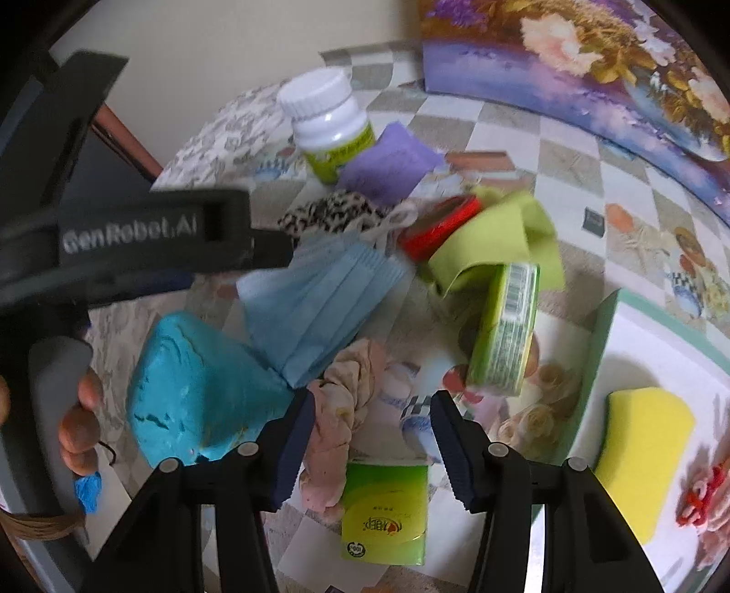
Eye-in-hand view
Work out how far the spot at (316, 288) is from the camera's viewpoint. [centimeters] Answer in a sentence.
The spot at (316, 288) is at a depth of 15.3 cm.

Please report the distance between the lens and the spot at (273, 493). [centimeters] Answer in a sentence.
The spot at (273, 493) is at a depth of 5.9 cm.

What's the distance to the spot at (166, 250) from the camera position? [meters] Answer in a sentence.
Measured from the camera, the spot at (166, 250) is 0.049 m away.

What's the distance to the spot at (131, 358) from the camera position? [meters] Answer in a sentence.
Seen from the camera, the spot at (131, 358) lies at a depth of 0.244 m.

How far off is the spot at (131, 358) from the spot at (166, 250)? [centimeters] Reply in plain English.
Straight-line distance, the spot at (166, 250) to the spot at (131, 358): 31.6 cm.

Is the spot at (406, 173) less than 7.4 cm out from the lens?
No

